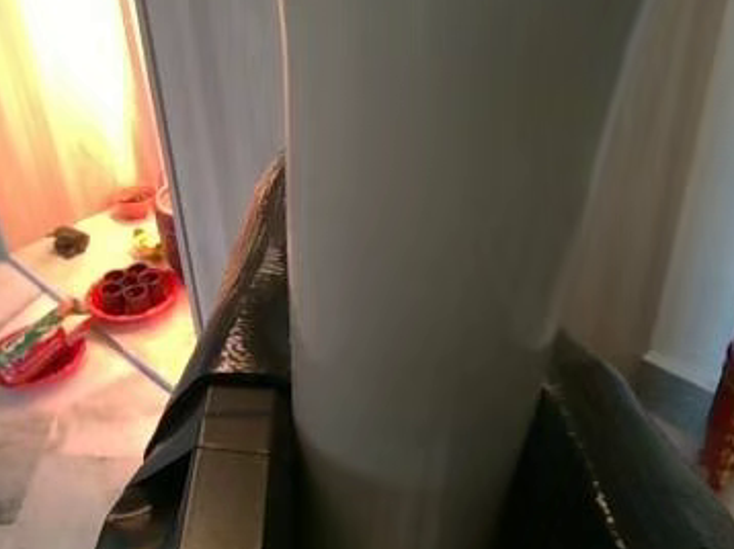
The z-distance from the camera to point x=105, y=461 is 43 in.
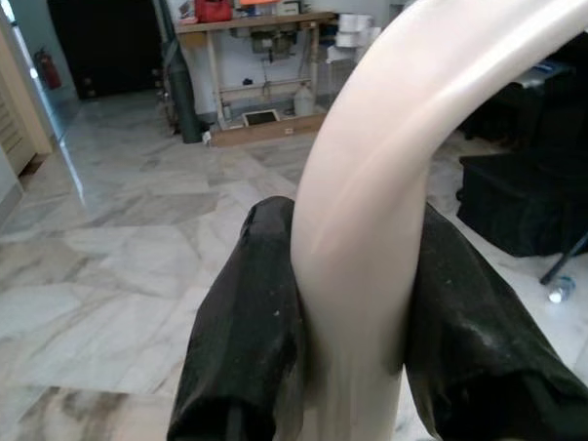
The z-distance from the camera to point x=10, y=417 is 37 in.
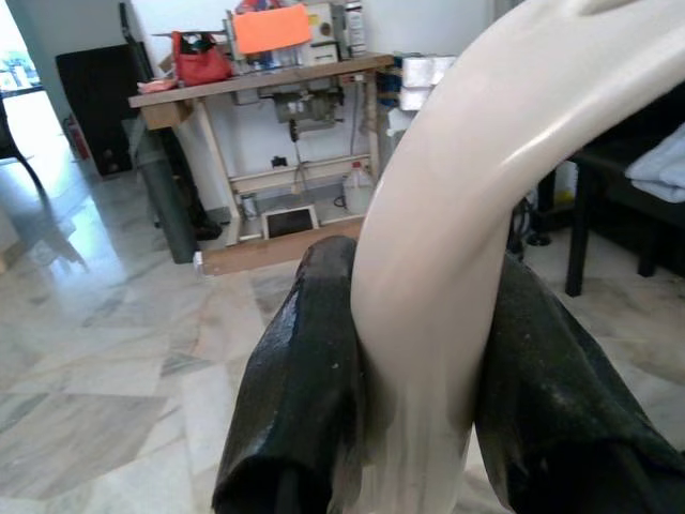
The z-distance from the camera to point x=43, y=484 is 37 in.
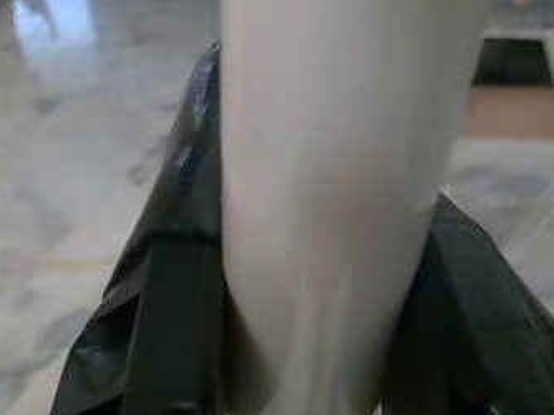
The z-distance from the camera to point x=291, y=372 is 3 in.
